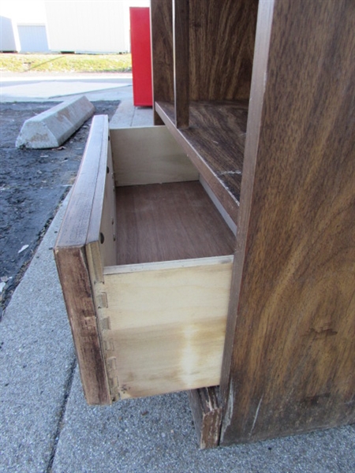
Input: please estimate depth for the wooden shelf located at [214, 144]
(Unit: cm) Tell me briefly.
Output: Approximately 100.6 cm.
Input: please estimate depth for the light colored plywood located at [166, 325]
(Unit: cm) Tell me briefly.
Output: Approximately 85.4 cm.
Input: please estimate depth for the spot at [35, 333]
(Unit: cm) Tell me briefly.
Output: Approximately 133.0 cm.
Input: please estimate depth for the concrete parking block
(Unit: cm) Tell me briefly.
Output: Approximately 350.4 cm.
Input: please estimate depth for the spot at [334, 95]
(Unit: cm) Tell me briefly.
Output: Approximately 66.4 cm.
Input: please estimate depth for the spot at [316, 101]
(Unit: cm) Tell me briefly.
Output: Approximately 66.4 cm.
